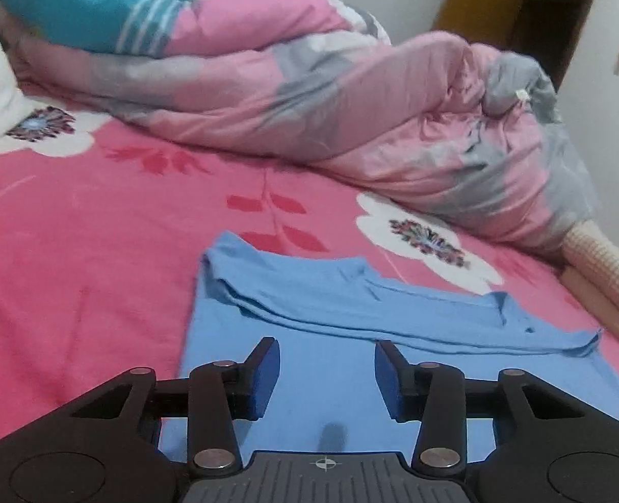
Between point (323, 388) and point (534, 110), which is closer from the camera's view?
point (323, 388)

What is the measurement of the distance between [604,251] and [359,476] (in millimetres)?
777

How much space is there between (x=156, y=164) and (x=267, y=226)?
0.165 meters

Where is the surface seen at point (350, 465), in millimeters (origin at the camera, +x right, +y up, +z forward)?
(7, -39, 62)

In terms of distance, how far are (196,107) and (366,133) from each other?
270mm

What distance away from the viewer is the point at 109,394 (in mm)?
83

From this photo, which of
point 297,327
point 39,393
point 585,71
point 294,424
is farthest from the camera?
point 585,71

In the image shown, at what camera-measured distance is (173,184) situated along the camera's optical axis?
391 mm

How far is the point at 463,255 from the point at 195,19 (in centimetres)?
55.3

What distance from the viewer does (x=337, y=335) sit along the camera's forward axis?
0.852 feet

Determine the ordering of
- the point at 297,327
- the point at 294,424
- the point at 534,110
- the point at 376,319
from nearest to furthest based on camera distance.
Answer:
1. the point at 294,424
2. the point at 297,327
3. the point at 376,319
4. the point at 534,110

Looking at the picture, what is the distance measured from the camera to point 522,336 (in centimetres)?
33.1

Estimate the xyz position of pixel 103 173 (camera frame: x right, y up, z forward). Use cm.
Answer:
(-21.4, 8.2, 35.1)

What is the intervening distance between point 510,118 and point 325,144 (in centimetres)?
43.8

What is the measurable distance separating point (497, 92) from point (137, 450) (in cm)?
83.9

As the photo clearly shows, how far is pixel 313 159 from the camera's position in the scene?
23.32 inches

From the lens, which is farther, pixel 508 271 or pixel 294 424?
pixel 508 271

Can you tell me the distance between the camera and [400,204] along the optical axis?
631 mm

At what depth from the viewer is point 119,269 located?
0.232 metres

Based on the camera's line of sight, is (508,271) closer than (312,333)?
No

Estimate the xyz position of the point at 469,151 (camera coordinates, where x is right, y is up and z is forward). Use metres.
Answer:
(0.280, 0.178, 0.619)

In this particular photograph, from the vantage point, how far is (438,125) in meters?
0.675

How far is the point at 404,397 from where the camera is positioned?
98 mm
